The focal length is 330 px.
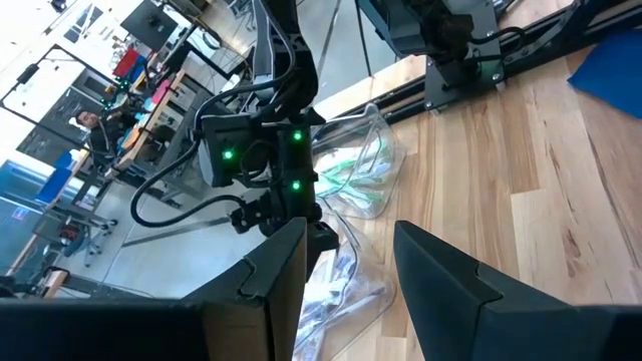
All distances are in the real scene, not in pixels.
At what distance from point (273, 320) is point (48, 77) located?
5188 mm

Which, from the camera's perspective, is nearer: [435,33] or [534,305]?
[534,305]

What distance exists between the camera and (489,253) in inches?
15.29

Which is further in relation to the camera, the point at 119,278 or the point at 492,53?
the point at 119,278

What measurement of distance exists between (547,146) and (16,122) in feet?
17.151

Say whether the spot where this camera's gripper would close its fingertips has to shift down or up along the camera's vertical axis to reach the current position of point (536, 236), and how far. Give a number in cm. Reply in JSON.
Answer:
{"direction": "down", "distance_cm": 4.0}

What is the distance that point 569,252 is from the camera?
333 mm

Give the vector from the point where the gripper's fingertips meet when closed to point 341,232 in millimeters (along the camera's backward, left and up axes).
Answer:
(-468, -22, -67)

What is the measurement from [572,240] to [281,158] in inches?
12.80

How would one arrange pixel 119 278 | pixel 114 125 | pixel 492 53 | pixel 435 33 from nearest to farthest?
pixel 435 33 → pixel 492 53 → pixel 114 125 → pixel 119 278

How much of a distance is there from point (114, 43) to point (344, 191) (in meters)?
4.789

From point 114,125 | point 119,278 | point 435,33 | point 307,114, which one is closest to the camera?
point 307,114

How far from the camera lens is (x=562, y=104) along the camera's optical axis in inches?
16.49

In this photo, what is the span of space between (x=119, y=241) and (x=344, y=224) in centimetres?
493.8

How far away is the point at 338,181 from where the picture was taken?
618 millimetres

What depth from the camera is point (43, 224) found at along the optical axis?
13.310 ft

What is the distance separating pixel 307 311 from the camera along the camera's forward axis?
502 mm

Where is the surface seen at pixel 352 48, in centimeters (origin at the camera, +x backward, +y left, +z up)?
(-309.0, -27.9, 128.7)

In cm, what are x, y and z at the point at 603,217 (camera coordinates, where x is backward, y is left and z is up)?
(-32.8, -28.6, -3.4)

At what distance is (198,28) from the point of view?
14.405 ft

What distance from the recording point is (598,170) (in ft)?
1.155

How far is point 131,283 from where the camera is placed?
3.862 meters

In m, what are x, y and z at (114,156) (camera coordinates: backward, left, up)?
(-3.631, 2.350, 0.300)

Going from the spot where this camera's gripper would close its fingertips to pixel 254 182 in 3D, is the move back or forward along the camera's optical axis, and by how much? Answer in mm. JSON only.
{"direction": "forward", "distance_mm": 266}

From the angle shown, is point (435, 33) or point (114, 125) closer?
point (435, 33)

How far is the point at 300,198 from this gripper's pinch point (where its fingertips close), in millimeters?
283

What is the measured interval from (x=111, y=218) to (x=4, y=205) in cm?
109.6
